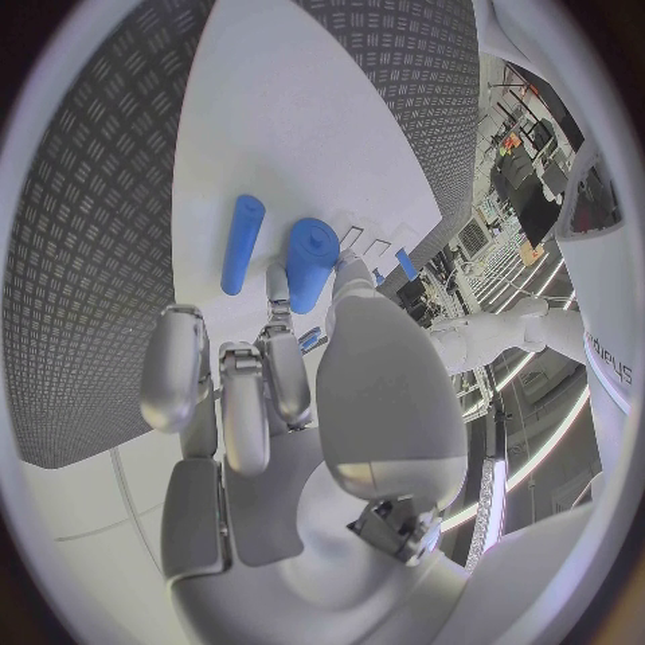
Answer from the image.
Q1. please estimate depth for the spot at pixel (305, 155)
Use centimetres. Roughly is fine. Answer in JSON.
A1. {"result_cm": 8}

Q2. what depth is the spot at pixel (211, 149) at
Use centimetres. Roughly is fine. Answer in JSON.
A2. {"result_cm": 5}

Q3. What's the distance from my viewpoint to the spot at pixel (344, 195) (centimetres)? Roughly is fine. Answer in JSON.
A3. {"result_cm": 11}

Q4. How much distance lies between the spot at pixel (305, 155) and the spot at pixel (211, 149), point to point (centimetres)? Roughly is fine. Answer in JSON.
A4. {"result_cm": 5}

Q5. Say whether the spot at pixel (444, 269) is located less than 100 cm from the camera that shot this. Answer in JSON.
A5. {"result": true}

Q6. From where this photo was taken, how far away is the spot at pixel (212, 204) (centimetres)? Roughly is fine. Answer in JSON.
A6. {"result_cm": 7}

